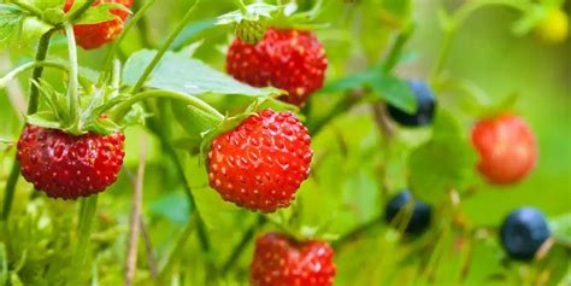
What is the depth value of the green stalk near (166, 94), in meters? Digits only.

0.21

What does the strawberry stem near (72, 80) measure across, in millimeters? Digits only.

1

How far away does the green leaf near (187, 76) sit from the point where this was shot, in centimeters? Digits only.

23

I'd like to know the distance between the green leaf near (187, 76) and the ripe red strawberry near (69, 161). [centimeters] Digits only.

2

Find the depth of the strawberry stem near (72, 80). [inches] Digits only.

8

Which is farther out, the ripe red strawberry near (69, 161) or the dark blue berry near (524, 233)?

dark blue berry

